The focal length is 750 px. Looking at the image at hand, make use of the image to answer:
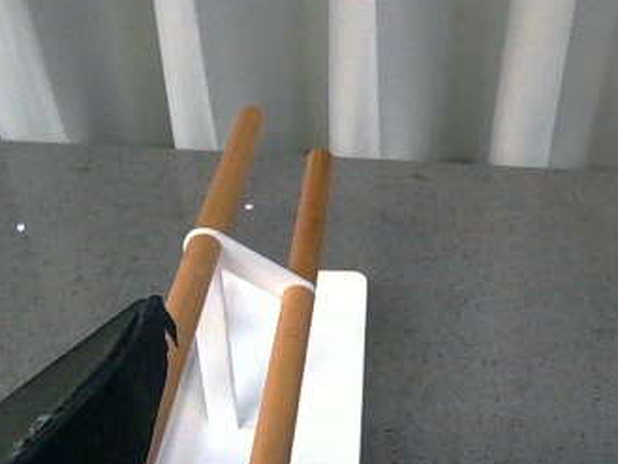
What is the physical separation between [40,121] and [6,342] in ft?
0.853

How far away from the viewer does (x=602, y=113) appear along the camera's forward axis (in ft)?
2.090

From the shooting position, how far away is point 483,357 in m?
0.469

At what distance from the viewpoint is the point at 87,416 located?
83 mm

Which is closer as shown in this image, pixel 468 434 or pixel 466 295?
pixel 468 434

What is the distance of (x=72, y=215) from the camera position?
61.0 centimetres

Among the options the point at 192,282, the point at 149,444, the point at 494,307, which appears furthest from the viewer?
the point at 494,307

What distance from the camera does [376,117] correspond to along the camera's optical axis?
63.2 centimetres

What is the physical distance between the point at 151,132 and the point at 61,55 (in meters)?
0.111

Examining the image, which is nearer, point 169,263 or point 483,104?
point 169,263

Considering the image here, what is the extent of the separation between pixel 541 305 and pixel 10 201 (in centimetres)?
42.1

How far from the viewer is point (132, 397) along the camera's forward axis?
0.306 ft

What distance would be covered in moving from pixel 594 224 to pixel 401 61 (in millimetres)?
205

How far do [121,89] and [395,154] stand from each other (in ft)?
0.850

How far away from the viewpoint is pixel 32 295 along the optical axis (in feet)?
1.749

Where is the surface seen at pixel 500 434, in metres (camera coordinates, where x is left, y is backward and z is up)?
(-0.108, -0.420, -0.114)

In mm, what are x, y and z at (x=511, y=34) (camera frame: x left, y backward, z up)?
(-165, -585, 160)

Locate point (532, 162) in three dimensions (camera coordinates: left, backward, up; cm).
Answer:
(-19.9, -64.8, 6.2)

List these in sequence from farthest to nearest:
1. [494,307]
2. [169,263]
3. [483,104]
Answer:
1. [483,104]
2. [169,263]
3. [494,307]

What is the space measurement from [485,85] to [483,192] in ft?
0.307

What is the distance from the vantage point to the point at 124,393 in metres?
0.091

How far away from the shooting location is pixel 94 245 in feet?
1.891
